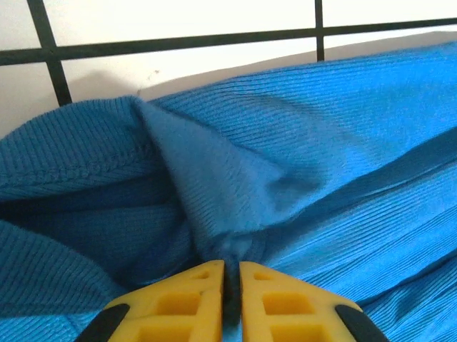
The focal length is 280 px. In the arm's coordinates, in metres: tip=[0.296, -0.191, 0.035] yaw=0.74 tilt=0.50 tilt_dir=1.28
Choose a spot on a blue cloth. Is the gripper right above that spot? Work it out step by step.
Blue cloth: pixel (321, 142)
Spot straight below the gripper: (225, 268)
Error right in the picture ≈ 0.047 m
Error up in the picture ≈ 0.041 m
Picture right, in the arm's axes = (cos(yaw), sin(yaw)) = (cos(0.74), sin(0.74)) = (0.738, 0.674)
Picture up, in the arm's axes = (-sin(yaw), cos(yaw)) = (-0.674, 0.738)
Move = error right × picture right + error up × picture up = 0.047 × (0.738, 0.674) + 0.041 × (-0.674, 0.738) = (0.007, 0.062) m
Goal = tip + move = (0.296, -0.191) + (0.007, 0.062) = (0.303, -0.129) m
Distance to move = √(0.007² + 0.062²) = 0.062 m
Lined up (within 0.02 m)? 0.062 ≥ 0.02, so no
